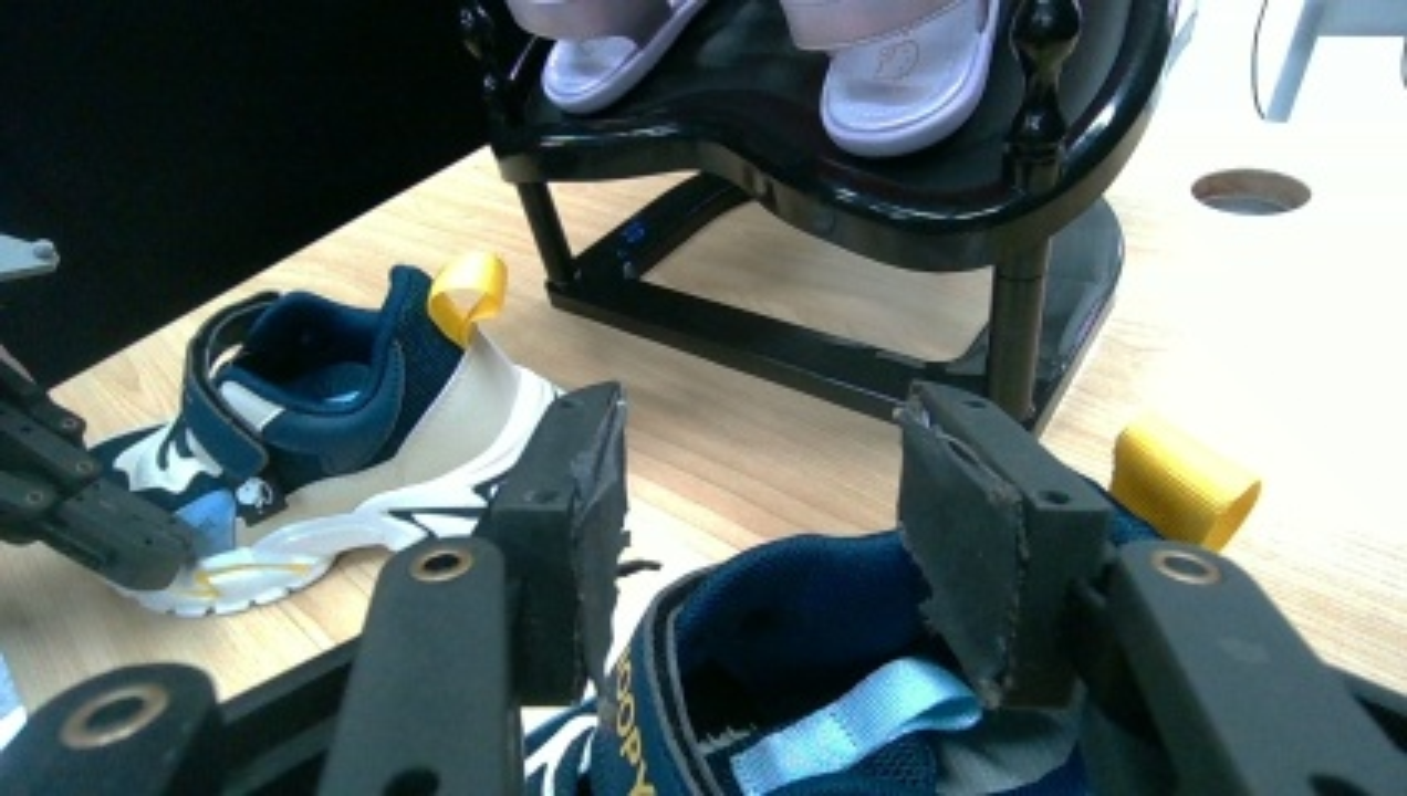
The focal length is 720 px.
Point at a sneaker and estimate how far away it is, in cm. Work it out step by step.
Position in the image: (343, 439)
Opposite edges: (135, 494), (511, 362)
Apparent size = sqrt((511 - 135)^2 + (494 - 362)^2) = 398 px
Actual size ≈ 14.9 cm
Depth = focal length * actual size / apparent size = 720 * 14.9 / 398 = 27.0 cm
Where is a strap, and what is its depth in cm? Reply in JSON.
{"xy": [910, 698], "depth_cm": 15.7}
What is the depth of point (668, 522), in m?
0.278
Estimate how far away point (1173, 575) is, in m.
0.065
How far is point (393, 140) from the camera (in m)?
1.054
